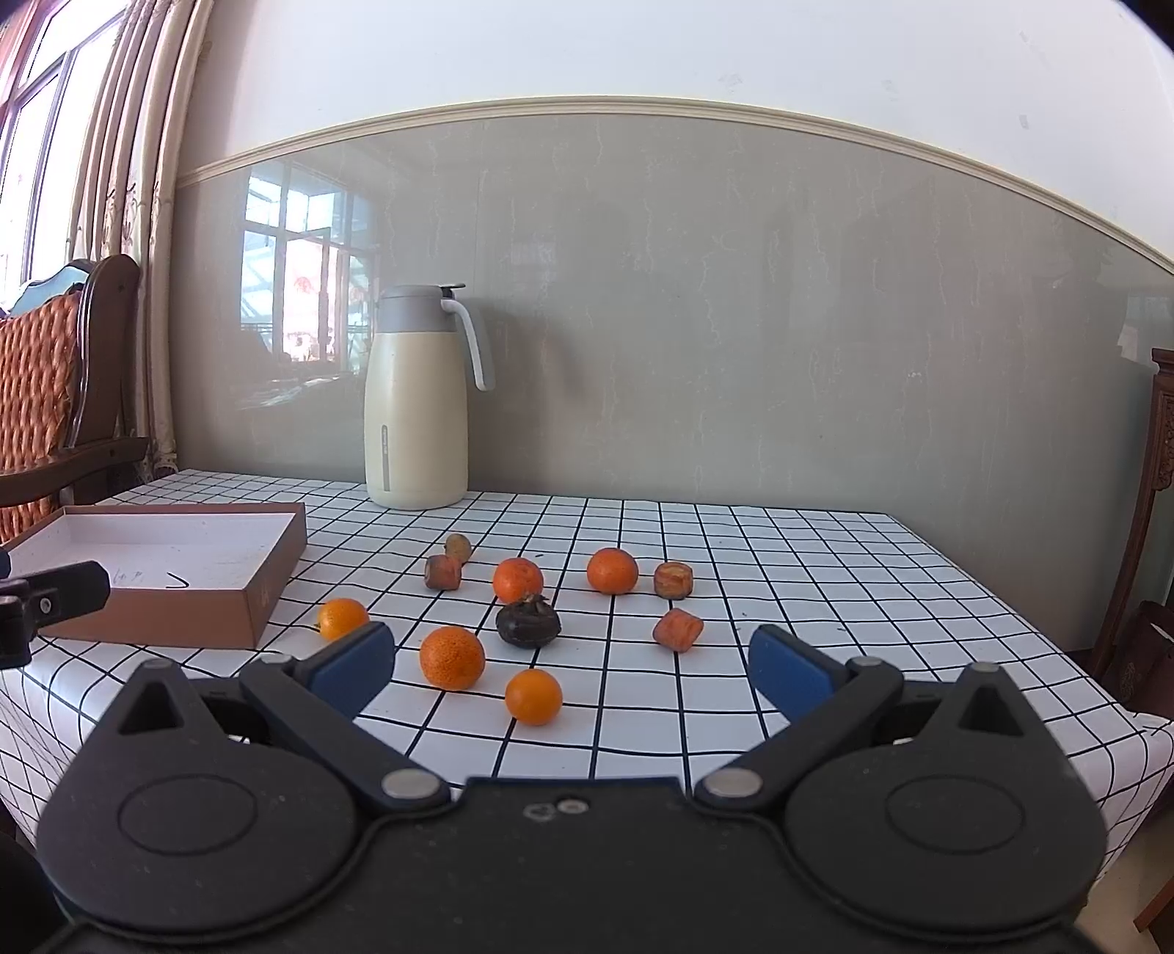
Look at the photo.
Prompt: To slide the cream thermos jug @ x=413, y=409 away from the brown cut fruit @ x=674, y=577, which way do I push it, right or left, from the camera's view?
Response: left

Prompt: Counting the cream thermos jug @ x=413, y=409 and the brown cut fruit @ x=674, y=577, how many lie further left in the image than the brown cut fruit @ x=674, y=577: one or none?
Response: one

Prompt: If pixel size alone were used to judge real size, would that method overestimate or underestimate the brown cut fruit @ x=674, y=577 relative to the small orange @ x=532, y=693?
Response: underestimate

